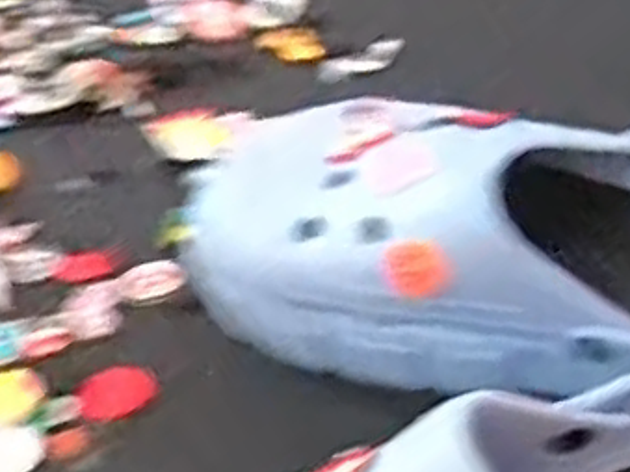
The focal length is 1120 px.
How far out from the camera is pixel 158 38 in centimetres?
64.2

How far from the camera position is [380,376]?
0.440 metres

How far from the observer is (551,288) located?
38.0cm

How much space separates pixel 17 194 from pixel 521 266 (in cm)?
28.7

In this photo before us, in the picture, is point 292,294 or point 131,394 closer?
point 292,294

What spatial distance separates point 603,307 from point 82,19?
0.389 meters

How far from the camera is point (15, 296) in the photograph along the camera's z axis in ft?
1.676

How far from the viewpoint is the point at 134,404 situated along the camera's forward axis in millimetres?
463

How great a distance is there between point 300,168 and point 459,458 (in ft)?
0.537

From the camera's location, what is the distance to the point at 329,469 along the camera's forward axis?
32.3 cm

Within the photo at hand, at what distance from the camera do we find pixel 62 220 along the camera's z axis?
0.548 m

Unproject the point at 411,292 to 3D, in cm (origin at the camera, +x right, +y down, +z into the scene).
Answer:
(3.5, 2.0, 39.8)

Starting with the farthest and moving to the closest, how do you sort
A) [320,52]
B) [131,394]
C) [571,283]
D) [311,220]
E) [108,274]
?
[320,52]
[108,274]
[131,394]
[311,220]
[571,283]

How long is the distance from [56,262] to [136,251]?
0.036 metres

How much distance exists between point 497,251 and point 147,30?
33.8 centimetres

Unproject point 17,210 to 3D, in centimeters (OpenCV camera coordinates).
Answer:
(-14.4, -1.2, 55.5)

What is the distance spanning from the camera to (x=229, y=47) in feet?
2.092

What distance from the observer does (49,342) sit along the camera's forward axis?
0.493 m

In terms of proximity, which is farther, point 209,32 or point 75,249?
point 209,32

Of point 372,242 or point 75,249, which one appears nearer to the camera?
point 372,242

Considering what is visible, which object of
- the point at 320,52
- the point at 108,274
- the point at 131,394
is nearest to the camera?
the point at 131,394

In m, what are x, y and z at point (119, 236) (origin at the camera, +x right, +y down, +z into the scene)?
(-0.092, 0.000, 0.537)

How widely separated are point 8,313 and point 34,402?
2.13 inches
